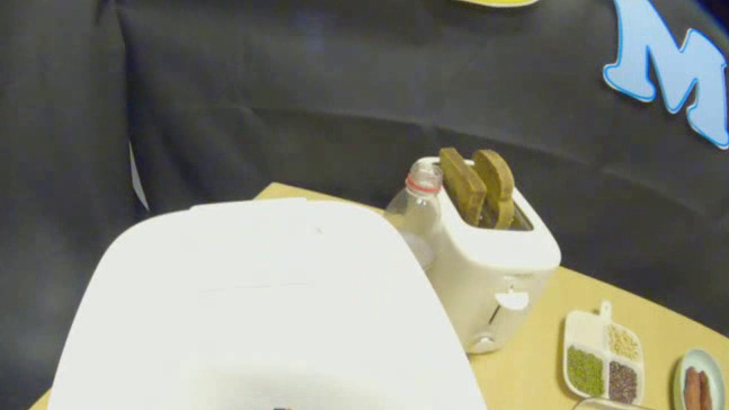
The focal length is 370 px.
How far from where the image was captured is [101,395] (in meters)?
0.121

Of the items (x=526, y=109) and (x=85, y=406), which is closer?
(x=85, y=406)

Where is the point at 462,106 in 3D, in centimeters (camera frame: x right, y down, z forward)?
(17.2, -19.1, 57.9)

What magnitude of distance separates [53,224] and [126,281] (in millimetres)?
567

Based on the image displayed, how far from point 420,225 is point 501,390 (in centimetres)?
24.1

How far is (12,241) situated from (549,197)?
101.4 centimetres

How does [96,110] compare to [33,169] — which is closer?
[33,169]

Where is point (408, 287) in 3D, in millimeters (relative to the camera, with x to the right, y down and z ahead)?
(30, 59, 228)

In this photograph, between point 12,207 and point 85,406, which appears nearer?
point 85,406

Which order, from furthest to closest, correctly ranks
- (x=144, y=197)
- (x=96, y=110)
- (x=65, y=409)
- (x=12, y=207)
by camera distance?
(x=144, y=197), (x=96, y=110), (x=12, y=207), (x=65, y=409)

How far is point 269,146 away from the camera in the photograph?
2.244 feet

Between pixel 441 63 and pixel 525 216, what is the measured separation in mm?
319

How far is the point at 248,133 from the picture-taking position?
678 millimetres

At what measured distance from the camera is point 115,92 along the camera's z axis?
24.11 inches

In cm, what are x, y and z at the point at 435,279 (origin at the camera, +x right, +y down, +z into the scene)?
(7.7, 8.5, 36.8)

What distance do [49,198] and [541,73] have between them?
3.065 ft

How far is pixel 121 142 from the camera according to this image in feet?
2.161

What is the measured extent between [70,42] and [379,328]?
78.6 centimetres

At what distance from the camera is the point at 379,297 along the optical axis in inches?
8.68

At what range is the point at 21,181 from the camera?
445mm

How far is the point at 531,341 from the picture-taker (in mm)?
424

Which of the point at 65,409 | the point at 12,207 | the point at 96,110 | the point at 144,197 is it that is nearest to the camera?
the point at 65,409

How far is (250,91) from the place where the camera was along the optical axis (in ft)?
2.079
